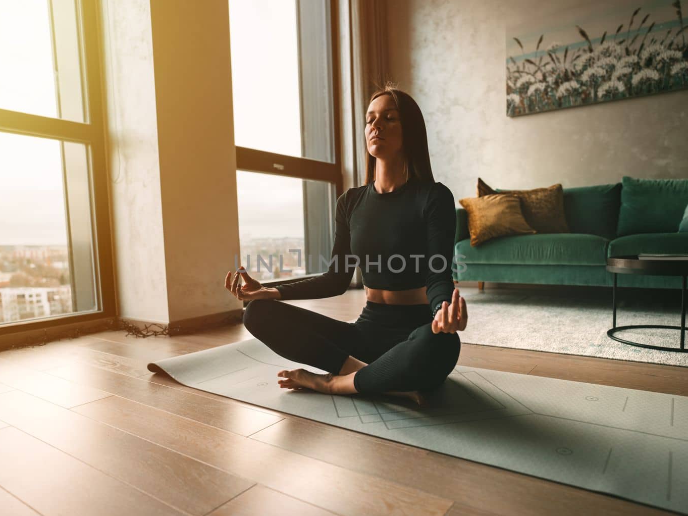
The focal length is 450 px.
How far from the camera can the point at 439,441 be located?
3.50ft

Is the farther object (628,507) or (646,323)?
(646,323)

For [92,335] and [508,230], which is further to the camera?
[508,230]

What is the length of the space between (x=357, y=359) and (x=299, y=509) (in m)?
0.67

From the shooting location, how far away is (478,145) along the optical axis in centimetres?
417

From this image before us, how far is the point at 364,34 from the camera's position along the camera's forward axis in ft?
14.3

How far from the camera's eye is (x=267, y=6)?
378 cm

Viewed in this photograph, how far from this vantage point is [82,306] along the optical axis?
8.57 feet

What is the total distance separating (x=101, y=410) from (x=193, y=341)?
3.14 feet

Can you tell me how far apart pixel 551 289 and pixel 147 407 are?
3.29m

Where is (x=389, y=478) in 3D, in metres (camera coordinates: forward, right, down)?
(0.92, 0.09, 0.45)

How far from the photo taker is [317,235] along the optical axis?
432 centimetres

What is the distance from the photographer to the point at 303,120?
4.16m

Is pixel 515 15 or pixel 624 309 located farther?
pixel 515 15

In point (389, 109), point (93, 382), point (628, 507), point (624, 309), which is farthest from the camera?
point (624, 309)

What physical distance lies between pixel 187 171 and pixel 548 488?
2.34 metres

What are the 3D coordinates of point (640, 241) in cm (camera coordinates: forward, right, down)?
(269, 179, -10)

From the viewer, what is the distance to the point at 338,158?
14.6 ft

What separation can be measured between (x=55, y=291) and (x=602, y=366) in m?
2.68

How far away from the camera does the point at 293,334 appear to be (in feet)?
4.54

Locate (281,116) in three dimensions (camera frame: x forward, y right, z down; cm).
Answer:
(389, -54, -122)

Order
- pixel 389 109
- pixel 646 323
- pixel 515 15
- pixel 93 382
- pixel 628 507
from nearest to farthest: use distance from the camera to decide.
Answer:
pixel 628 507 → pixel 389 109 → pixel 93 382 → pixel 646 323 → pixel 515 15

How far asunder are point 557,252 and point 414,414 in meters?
2.18
